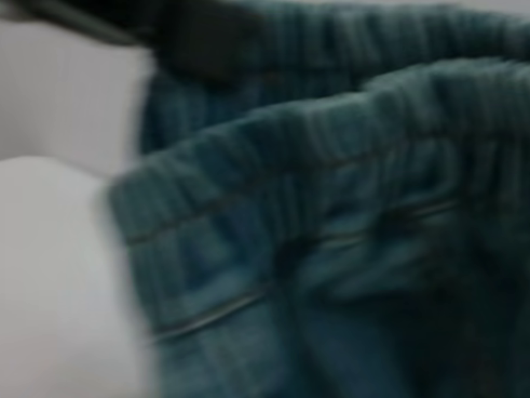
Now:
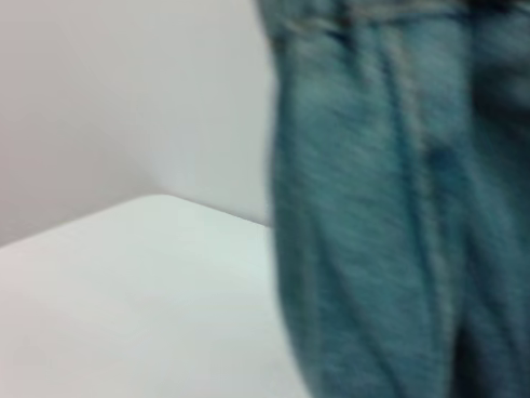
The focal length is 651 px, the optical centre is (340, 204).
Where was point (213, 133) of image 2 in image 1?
[81, 103]
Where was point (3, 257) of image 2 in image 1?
out of view
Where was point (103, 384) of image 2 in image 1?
out of view
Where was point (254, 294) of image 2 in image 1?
[98, 274]
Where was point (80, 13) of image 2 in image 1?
out of view
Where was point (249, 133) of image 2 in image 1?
[119, 107]
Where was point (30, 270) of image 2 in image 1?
out of view
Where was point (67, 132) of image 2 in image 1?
out of view
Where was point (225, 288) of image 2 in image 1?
[68, 265]
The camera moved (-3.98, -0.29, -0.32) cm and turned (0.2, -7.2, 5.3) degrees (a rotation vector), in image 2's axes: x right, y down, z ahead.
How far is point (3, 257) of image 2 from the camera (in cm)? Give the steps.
Match in image 1: out of view, so can't triangulate
Depth ≈ 54.0 cm
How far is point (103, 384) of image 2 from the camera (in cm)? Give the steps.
Match in image 1: out of view, so can't triangulate
Depth ≈ 37.9 cm
